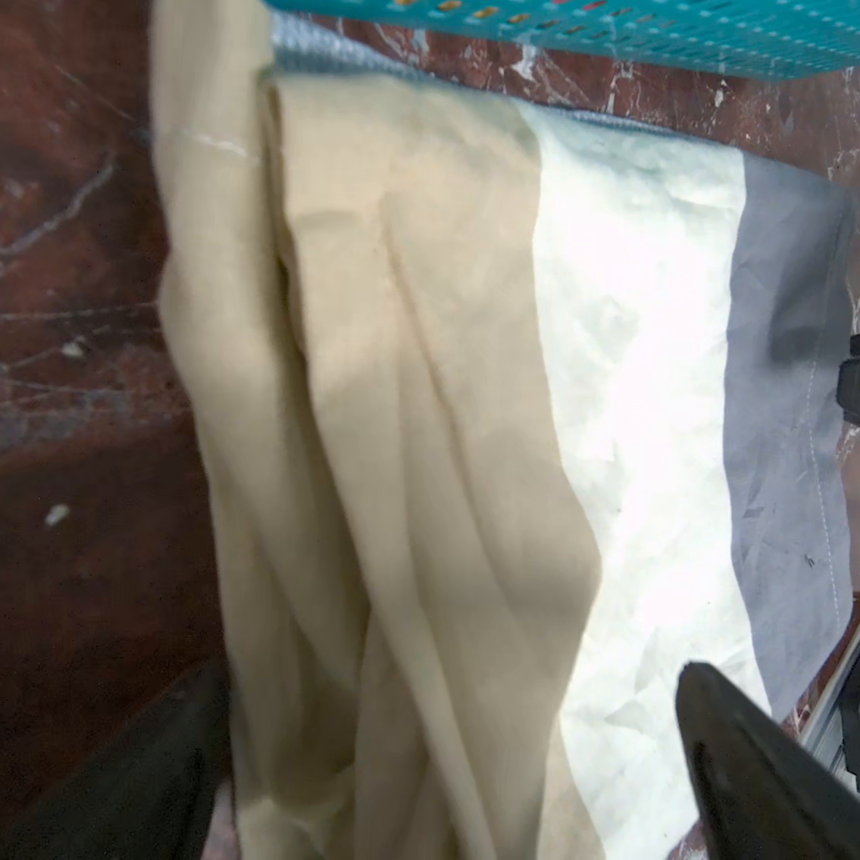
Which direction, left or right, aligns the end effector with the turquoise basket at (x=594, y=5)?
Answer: The turquoise basket at (x=594, y=5)? right.
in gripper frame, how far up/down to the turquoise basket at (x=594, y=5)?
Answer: The gripper should go 11.1 cm up.
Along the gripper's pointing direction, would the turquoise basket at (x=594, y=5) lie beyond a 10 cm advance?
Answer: No
